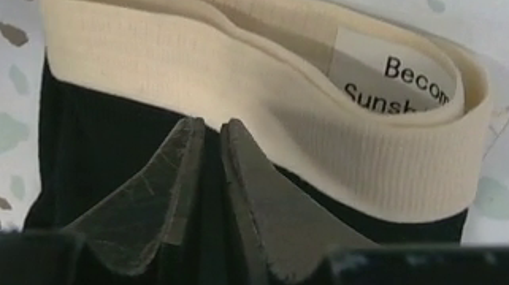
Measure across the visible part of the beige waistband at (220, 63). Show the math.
Real size ≈ 12.5 cm
Endpoints: (40, 1), (480, 153)
Size in pixels = √((480 − 40)² + (153 − 1)²) = 466 px
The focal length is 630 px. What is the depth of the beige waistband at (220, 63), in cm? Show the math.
Distance from the camera = focal length × real size / size in pixels = 630 × 12.5 / 466 = 16.9 cm
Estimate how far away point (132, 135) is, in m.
0.209
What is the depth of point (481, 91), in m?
0.149
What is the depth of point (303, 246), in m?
0.076
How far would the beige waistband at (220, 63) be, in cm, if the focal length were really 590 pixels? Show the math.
Distance from the camera = focal length × real size / size in pixels = 590 × 12.5 / 466 = 15.8 cm
